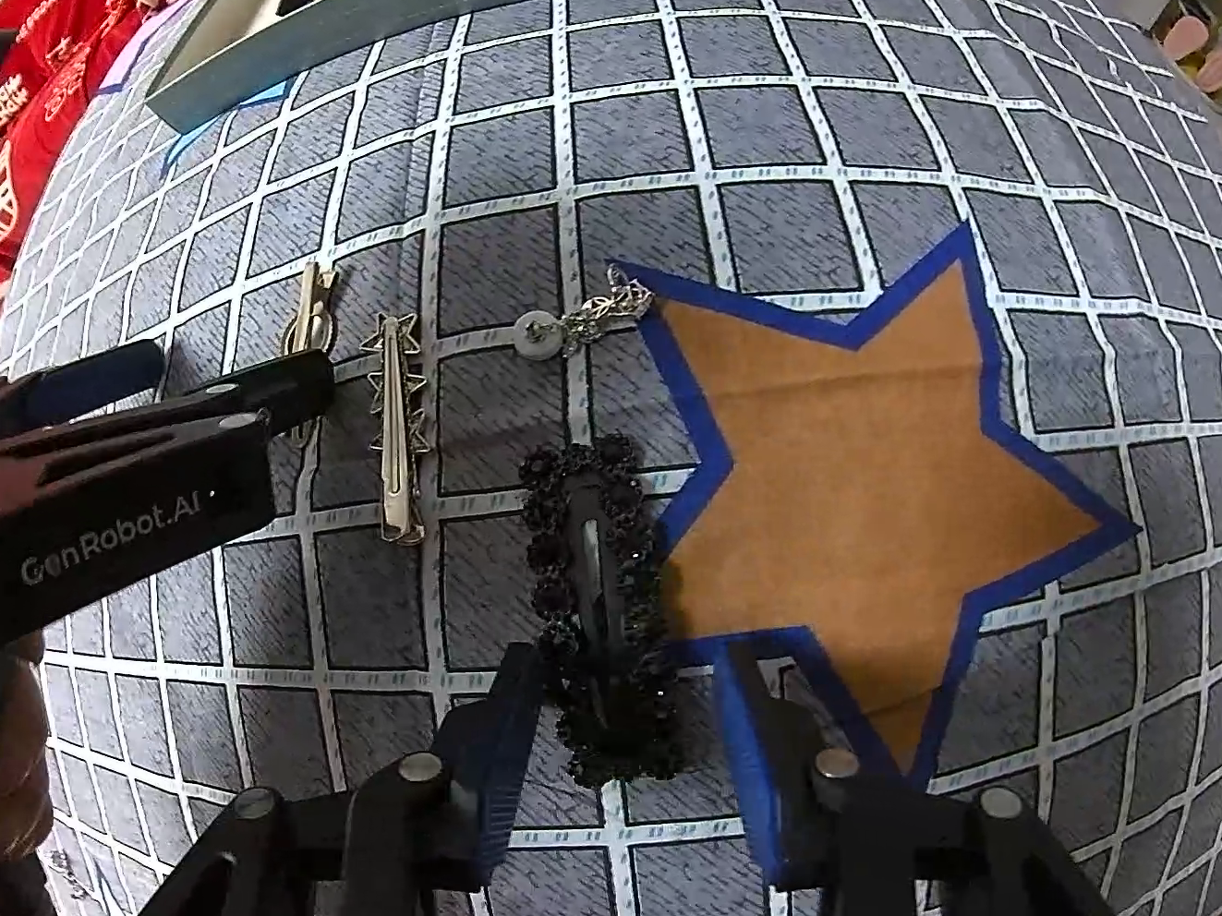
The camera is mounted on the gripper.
The span of the black beaded hair clip seen at x=590, y=555 along its longest direction is 0.076 m.
Edge to edge, the black beaded hair clip seen at x=590, y=555 spans 0.026 m.
Between the orange star seen at x=862, y=500 and the black beaded hair clip seen at x=590, y=555, the distance is 0.063 m.
